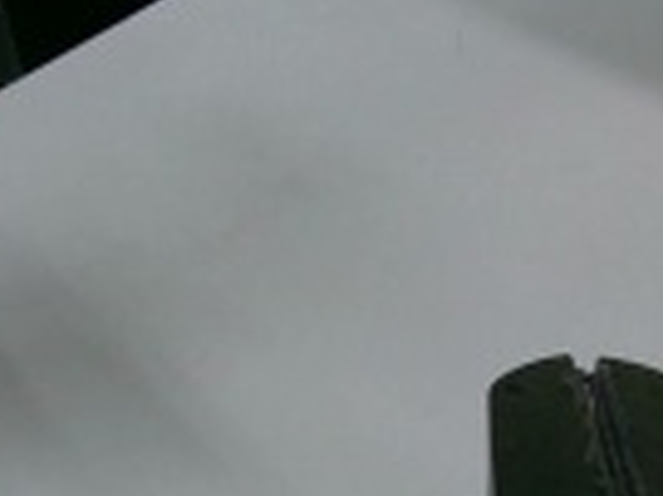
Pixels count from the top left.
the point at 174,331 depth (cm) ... 31
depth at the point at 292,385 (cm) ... 28
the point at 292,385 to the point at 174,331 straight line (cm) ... 5
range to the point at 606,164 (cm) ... 30
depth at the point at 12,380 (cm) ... 32
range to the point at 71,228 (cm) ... 37
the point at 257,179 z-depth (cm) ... 35
